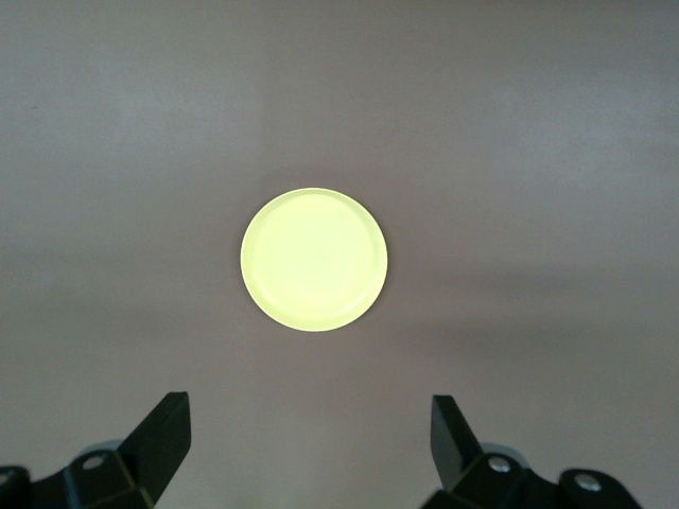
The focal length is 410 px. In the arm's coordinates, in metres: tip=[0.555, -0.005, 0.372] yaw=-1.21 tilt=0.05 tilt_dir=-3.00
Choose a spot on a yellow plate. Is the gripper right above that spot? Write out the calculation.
Yellow plate: pixel (314, 248)
Going straight down, the gripper lands at: (334, 255)
Error right in the image ≈ -0.025 m
Error up in the image ≈ 0.010 m
Image right, in the arm's axes = (cos(yaw), sin(yaw)) = (cos(-1.21), sin(-1.21)) = (0.353, -0.936)
Image up, in the arm's axes = (-sin(yaw), cos(yaw)) = (0.936, 0.353)
Move = error right × image right + error up × image up = -0.025 × (0.353, -0.936) + 0.010 × (0.936, 0.353) = (0.001, 0.027) m
Goal = tip + move = (0.555, -0.005) + (0.001, 0.027) = (0.556, 0.022) m
Length of the move = √(0.001² + 0.027²) = 0.027 m
Lined up (within 0.02 m)? 0.027 ≥ 0.02, so no
